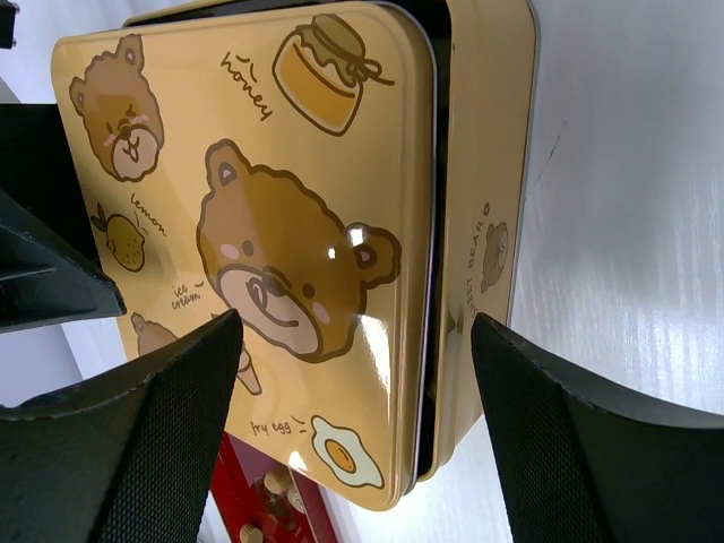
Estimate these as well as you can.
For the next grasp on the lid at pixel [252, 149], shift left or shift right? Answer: The answer is left.
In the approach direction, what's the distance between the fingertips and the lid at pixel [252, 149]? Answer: 40 mm or so.
